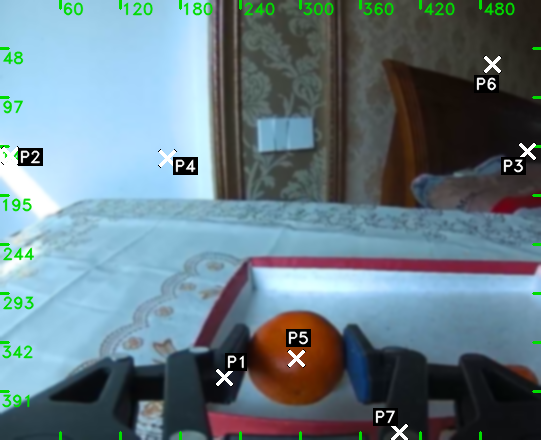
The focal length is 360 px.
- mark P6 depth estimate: 1563 millimeters
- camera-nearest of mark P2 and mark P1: Mark P1
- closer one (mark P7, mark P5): Mark P7
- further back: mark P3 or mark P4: Mark P3
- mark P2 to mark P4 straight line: 418 millimeters
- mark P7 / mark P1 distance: 59 millimeters
